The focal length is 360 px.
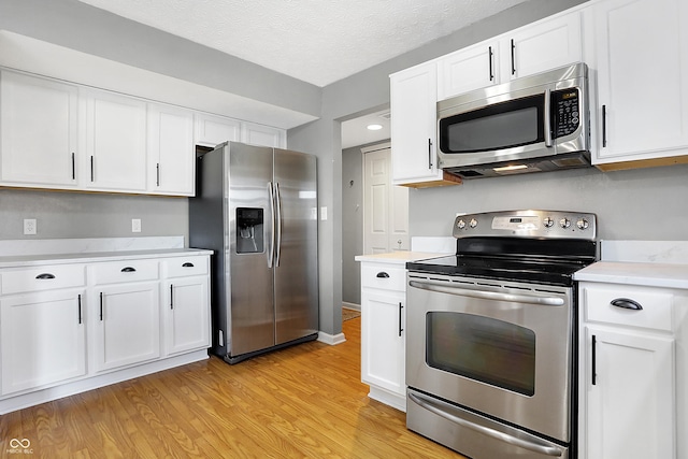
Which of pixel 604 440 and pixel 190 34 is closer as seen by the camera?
pixel 604 440

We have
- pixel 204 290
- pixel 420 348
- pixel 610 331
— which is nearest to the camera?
pixel 610 331

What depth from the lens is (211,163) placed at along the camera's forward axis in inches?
125

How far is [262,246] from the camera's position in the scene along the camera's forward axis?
318 cm

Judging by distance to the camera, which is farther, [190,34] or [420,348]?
[190,34]

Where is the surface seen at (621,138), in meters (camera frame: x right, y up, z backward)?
(1.29, 0.42, -1.68)

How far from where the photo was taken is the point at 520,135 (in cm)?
190

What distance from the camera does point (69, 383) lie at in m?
2.40

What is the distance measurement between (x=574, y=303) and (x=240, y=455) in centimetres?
170

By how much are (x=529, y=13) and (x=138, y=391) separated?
11.6 feet

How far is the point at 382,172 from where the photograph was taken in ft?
16.4

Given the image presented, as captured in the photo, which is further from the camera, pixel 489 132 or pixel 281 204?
pixel 281 204

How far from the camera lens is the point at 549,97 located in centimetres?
179

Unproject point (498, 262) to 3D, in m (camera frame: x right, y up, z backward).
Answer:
(0.83, -0.18, -1.94)

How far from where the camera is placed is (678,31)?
1543mm

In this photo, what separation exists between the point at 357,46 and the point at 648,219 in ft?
7.20

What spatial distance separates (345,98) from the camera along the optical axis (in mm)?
3381

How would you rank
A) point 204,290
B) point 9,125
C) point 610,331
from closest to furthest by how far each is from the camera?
point 610,331, point 9,125, point 204,290

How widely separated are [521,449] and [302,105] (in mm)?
3056

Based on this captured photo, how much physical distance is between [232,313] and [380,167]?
2.94 metres

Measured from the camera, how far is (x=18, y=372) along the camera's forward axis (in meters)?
2.19

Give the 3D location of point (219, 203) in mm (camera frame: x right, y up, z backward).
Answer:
(-1037, 215, -3023)

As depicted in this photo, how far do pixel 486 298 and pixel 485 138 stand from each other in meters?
0.91
